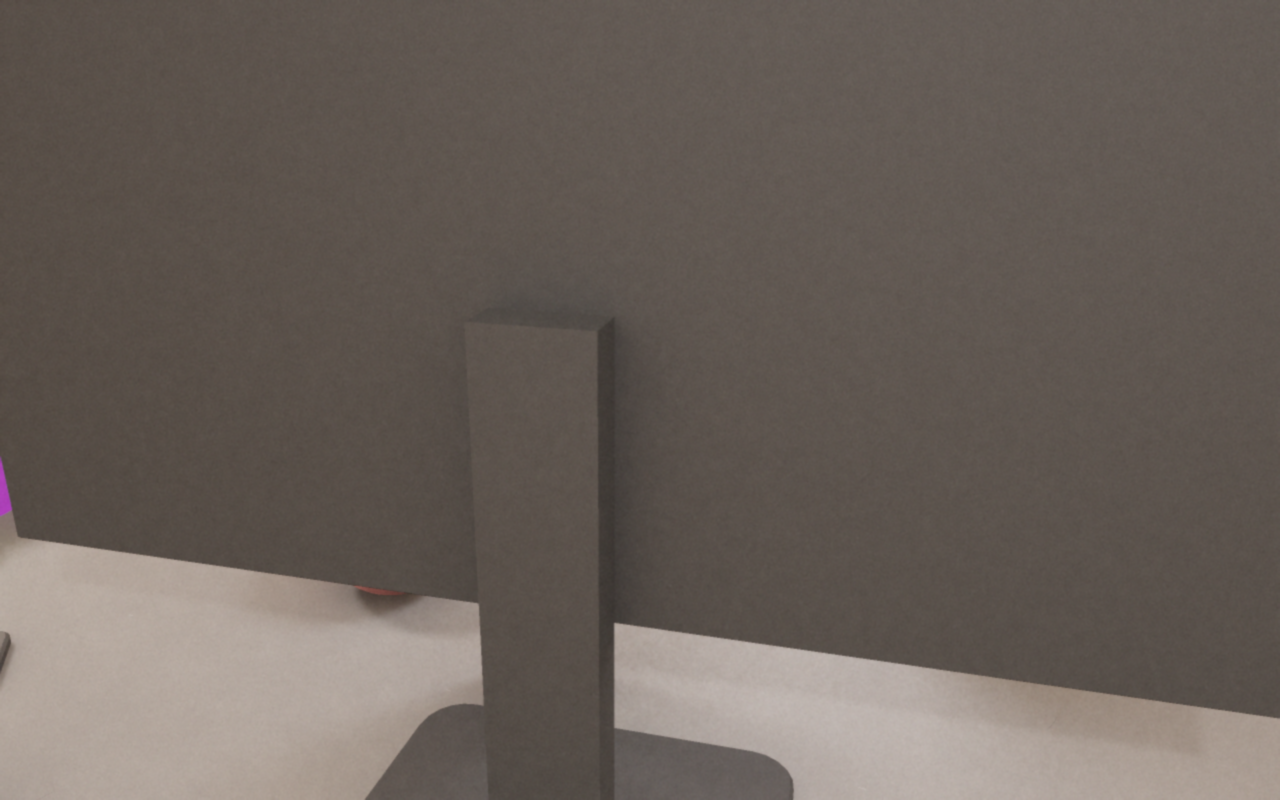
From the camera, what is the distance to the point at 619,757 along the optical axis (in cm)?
54.4

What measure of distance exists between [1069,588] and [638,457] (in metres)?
0.181

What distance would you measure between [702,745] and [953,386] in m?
0.286

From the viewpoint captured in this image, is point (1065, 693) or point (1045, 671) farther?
point (1065, 693)

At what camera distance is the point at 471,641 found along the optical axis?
67.1cm

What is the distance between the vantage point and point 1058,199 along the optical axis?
13.48 inches

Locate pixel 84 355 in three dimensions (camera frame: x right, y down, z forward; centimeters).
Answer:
(-26.9, -2.2, 47.0)

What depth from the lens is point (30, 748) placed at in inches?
22.11

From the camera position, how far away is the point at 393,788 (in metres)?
0.519

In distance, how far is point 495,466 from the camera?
15.82 inches

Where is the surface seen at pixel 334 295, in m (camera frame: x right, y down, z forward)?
(-0.134, -0.046, 0.426)

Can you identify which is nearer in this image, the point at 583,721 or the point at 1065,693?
the point at 583,721

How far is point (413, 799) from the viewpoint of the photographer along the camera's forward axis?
1.677ft

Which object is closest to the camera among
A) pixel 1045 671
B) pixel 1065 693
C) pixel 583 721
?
pixel 1045 671

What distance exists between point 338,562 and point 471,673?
0.644 feet

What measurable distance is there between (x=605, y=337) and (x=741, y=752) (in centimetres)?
28.7

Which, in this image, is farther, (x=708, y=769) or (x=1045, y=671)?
(x=708, y=769)

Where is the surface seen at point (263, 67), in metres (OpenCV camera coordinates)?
(-0.156, -0.138, 0.401)

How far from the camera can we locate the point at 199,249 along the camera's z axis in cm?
43.5

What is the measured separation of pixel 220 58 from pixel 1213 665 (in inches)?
18.55

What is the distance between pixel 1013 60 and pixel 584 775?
0.343 meters

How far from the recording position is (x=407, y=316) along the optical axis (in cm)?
42.0

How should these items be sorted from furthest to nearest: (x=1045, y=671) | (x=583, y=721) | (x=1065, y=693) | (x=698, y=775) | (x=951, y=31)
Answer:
(x=1065, y=693) > (x=698, y=775) > (x=583, y=721) > (x=1045, y=671) > (x=951, y=31)
